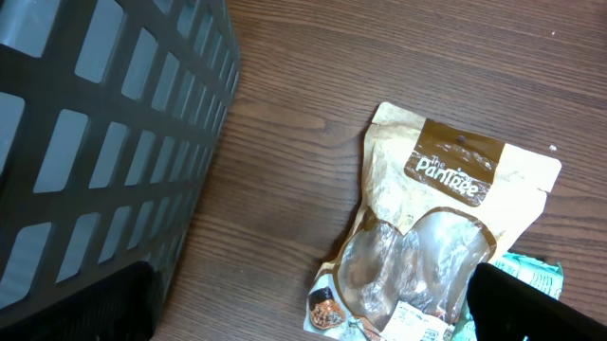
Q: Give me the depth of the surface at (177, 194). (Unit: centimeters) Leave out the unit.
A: 22.9
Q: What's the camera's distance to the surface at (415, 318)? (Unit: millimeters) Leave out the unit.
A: 262
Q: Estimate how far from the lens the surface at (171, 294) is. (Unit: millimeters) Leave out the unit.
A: 305
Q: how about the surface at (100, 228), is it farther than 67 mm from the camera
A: yes
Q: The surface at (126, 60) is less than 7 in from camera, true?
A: yes
